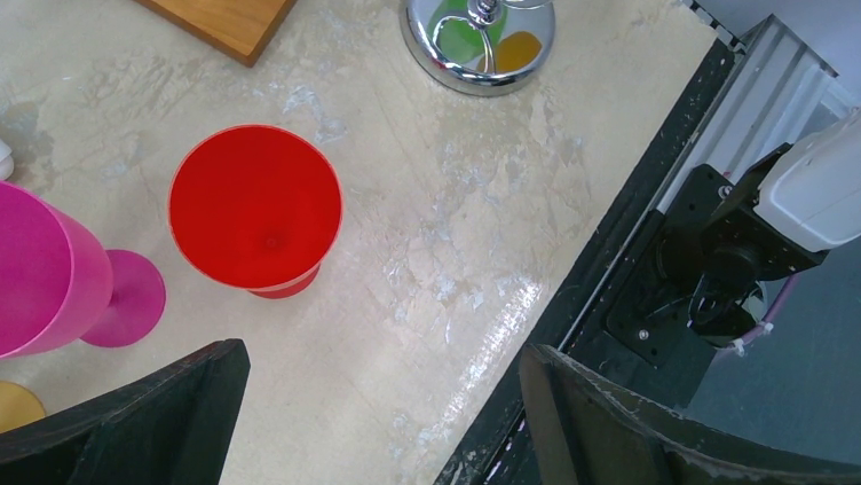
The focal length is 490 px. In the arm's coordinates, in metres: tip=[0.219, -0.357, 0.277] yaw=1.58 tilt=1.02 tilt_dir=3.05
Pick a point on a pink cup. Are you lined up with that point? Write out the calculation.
Pink cup: at (24, 288)
Going straight down, the gripper lands at: (342, 357)
Offset right in the picture ~ -0.195 m
Offset up in the picture ~ 0.039 m
Picture right, in the arm's axes = (cos(yaw), sin(yaw)) = (cos(1.58), sin(1.58)) = (-0.009, 1.000)
Picture up, in the arm's axes = (-sin(yaw), cos(yaw)) = (-1.000, -0.009)
Move = offset right * picture right + offset up * picture up = -0.195 * (-0.009, 1.000) + 0.039 * (-1.000, -0.009) = (-0.037, -0.195) m
New position = tip + move = (0.219, -0.357) + (-0.037, -0.195) = (0.182, -0.552) m
Length of the move = sqrt((-0.037)**2 + (-0.195)**2) = 0.198 m
Lined up (within 0.02 m)? 0.198 >= 0.02, so no
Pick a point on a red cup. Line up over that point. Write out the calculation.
Red cup: at (257, 198)
Going straight down, the gripper lands at: (342, 357)
Offset right in the picture ~ -0.061 m
Offset up in the picture ~ 0.096 m
Picture right, in the arm's axes = (cos(yaw), sin(yaw)) = (cos(1.58), sin(1.58)) = (-0.009, 1.000)
Picture up, in the arm's axes = (-sin(yaw), cos(yaw)) = (-1.000, -0.009)
Move = offset right * picture right + offset up * picture up = -0.061 * (-0.009, 1.000) + 0.096 * (-1.000, -0.009) = (-0.095, -0.062) m
New position = tip + move = (0.219, -0.357) + (-0.095, -0.062) = (0.124, -0.419) m
Length of the move = sqrt((-0.095)**2 + (-0.062)**2) = 0.113 m
Lined up before moving (within 0.02 m)? 0.113 >= 0.02, so no
